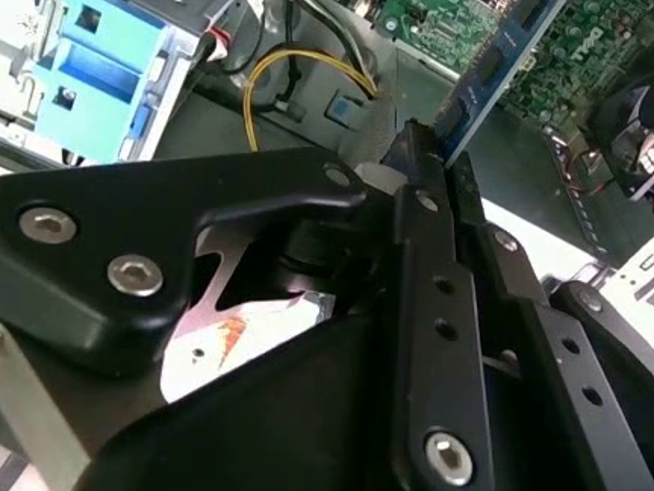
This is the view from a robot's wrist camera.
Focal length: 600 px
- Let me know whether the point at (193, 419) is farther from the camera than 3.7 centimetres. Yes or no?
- yes
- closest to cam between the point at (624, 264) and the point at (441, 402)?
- the point at (441, 402)
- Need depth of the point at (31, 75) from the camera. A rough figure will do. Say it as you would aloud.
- twenty-eight centimetres
